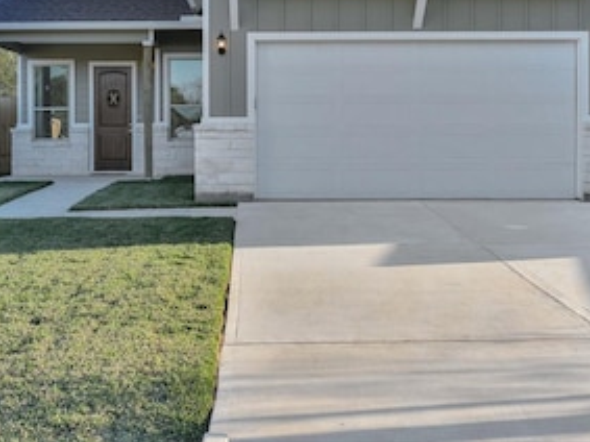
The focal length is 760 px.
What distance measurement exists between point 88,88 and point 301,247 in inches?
367

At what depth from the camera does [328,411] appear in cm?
354

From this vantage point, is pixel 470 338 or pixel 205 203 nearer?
pixel 470 338

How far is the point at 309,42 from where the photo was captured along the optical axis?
1039 centimetres

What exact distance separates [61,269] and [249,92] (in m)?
4.91

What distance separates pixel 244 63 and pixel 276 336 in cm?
646

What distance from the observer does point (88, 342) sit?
4.28 meters

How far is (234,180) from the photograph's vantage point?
10.5 m

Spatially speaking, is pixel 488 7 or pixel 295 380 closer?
pixel 295 380

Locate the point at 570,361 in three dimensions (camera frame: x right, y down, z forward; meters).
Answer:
(1.46, 0.74, 4.21)

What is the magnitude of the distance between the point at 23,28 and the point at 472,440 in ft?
38.2

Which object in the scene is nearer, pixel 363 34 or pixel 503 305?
pixel 503 305

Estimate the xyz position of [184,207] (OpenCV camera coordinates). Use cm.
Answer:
(-145, -19, 988)

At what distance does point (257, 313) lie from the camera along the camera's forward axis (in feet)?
16.7

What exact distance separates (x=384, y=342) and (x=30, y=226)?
17.1 ft

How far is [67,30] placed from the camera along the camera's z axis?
1296 centimetres

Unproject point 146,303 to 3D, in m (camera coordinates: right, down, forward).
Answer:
(-1.00, 0.54, 5.14)

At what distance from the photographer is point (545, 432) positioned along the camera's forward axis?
335 cm

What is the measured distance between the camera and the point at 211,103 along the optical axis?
10.4m

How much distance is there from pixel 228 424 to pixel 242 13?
25.7 ft

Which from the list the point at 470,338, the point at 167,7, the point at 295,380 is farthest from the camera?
the point at 167,7

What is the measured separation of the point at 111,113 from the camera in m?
15.3

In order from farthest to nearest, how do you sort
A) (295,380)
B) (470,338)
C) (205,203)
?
(205,203) → (470,338) → (295,380)
